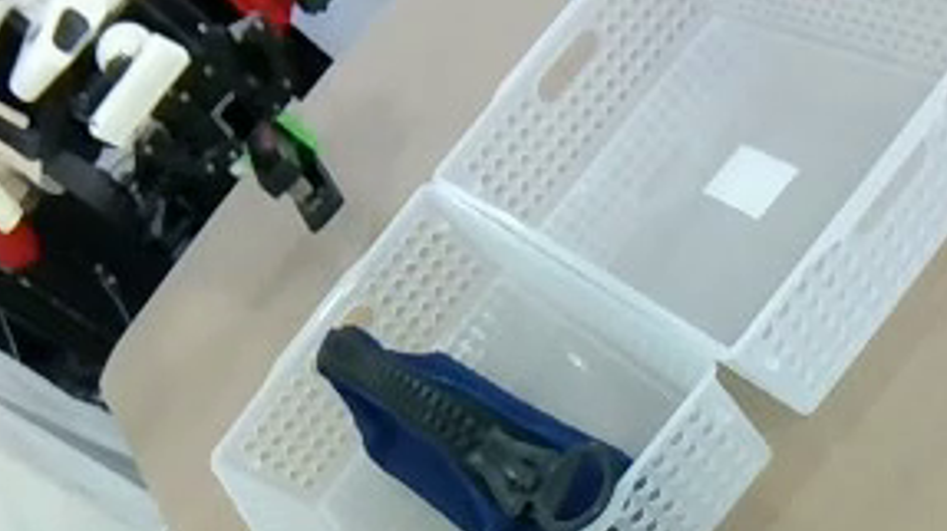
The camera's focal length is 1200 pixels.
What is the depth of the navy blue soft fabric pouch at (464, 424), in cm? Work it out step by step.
Actual span ≈ 7.4 cm
Opposite edges: (423, 498), (489, 380)
Span in pixels = √((489 - 423)² + (498 - 380)²) = 135 px
Depth = focal length × actual span / span in pixels = 1200 × 7.4 / 135 = 65.8 cm
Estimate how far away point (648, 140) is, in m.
0.70
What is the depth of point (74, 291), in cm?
263.0
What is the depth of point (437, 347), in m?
0.72
